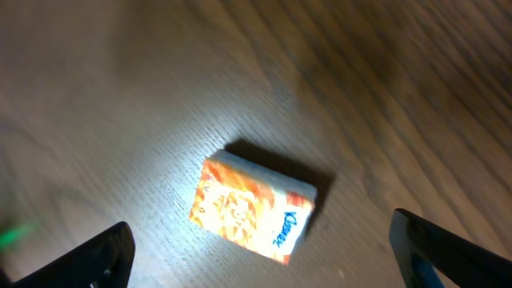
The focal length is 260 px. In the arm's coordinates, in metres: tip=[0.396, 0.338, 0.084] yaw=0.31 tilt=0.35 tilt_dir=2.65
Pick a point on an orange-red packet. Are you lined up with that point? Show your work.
Orange-red packet: pixel (253, 206)
Going straight down, the gripper lands at: (283, 177)
Offset right in the picture ≈ -0.017 m
Offset up in the picture ≈ -0.018 m
Picture right, in the arm's axes = (cos(yaw), sin(yaw)) = (cos(0.31), sin(0.31)) = (0.952, 0.305)
Picture up, in the arm's axes = (-sin(yaw), cos(yaw)) = (-0.305, 0.952)
Move = offset right × picture right + offset up × picture up = -0.017 × (0.952, 0.305) + (-0.018) × (-0.305, 0.952) = (-0.011, -0.022) m
New position = tip + move = (0.396, 0.338) + (-0.011, -0.022) = (0.385, 0.316) m
Distance to move = √((-0.011)² + (-0.022)²) = 0.025 m
Lined up (within 0.02 m)? 0.025 ≥ 0.02, so no
